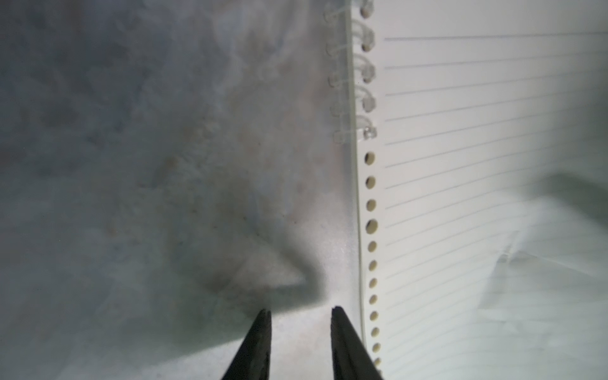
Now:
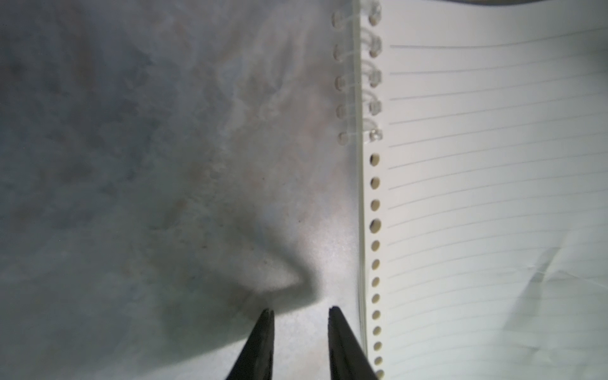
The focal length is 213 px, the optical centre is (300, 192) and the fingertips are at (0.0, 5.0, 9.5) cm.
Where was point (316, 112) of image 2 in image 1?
[316, 78]
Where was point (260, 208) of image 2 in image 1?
[254, 175]
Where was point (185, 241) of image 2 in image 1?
[174, 203]
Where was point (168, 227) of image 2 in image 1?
[157, 186]
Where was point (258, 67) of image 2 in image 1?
[258, 23]
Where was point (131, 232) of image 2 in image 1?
[117, 188]
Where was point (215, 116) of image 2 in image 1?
[210, 70]
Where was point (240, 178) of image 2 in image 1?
[234, 140]
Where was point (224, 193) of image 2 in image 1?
[217, 155]
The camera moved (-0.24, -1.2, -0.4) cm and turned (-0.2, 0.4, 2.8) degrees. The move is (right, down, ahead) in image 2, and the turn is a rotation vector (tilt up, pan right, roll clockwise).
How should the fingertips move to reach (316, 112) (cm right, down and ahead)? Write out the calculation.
In image 1: (316, 78)
Lens distortion: small
Corrected for the turn = (316, 78) rotated by (0.2, -0.4, -2.8) degrees = (309, 76)
Disparity in y = 76 - 112 = -36 px
Pixels from centre = 76 - 192 = -116 px
Depth = (focal length * move down - pixels from centre * move ahead) / disparity = (213 * (-1.2) - (-116) * (-0.4)) / (-36) = (-255.6 - 46.4) / (-36) = -302 / (-36) = 8.4 cm
Right of the camera ≈ 0.6 cm
Down from the camera ≈ -3.0 cm
From the fingertips = (right, down, depth) - fingertips = (0.6, -3.0, 8.4) - (0.0, 5.0, 9.5) = (0.6, -8.0, -1.1) cm
Between the fingers? no
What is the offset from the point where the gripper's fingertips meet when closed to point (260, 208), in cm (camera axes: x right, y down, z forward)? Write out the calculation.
In image 1: (254, 175)
Lens distortion: small
Corrected for the turn = (254, 175) rotated by (0.2, -0.4, -2.8) degrees = (252, 177)
Disparity in y = 177 - 208 = -31 px
Pixels from centre = 177 - 192 = -15 px
Depth = (focal length * move down - pixels from centre * move ahead) / disparity = (213 * (-1.2) - (-15) * (-0.4)) / (-31) = (-255.6 - 6) / (-31) = -261.6 / (-31) = 8.4 cm
Right of the camera = (x - centre x) * depth / focal length = (260 - 300) * 8.4 / 213 = -1.6 cm
Down from the camera = (y - centre y) * depth / focal length = (208 - 192) * 8.4 / 213 = 0.6 cm
From the fingertips = (right, down, depth) - fingertips = (-1.6, 0.6, 8.4) - (0.0, 5.0, 9.5) = (-1.6, -4.4, -1.1) cm
Between the fingers? no
